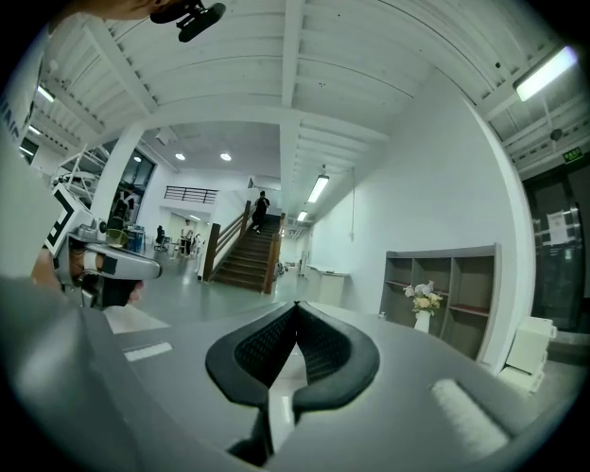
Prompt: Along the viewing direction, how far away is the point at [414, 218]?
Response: 98.1 cm.

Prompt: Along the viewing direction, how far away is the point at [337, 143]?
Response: 185.6 cm.

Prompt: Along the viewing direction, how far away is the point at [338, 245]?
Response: 272.3 cm.

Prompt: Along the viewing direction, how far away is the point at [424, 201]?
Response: 88.5 cm.

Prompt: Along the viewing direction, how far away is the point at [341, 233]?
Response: 260.8 cm.

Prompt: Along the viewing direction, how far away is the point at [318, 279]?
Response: 199.9 cm.

